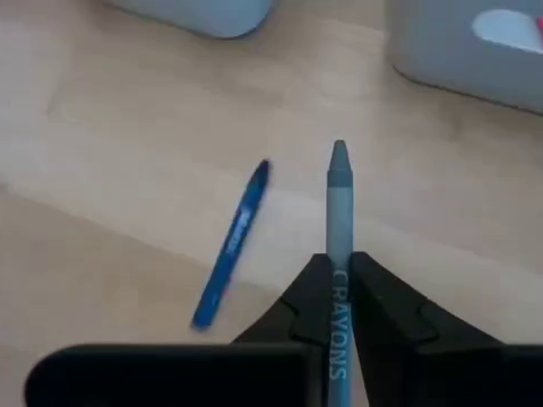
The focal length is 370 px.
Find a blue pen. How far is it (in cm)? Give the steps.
Pixel: (229, 254)
Edge pixels: (199, 329), (267, 161)
Apparent size = sqrt((267 - 199)**2 + (329 - 161)**2) = 181 px
Real size ~ 9.0 cm
Depth = focal length * real size / apparent size = 370 * 9.0 / 181 = 18.4 cm
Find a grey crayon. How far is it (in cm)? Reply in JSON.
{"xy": [339, 176], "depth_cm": 10.9}
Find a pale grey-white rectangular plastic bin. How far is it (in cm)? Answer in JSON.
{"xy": [465, 43], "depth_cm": 13.2}
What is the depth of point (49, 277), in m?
0.199
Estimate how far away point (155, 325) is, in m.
0.186
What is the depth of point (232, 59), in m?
0.200
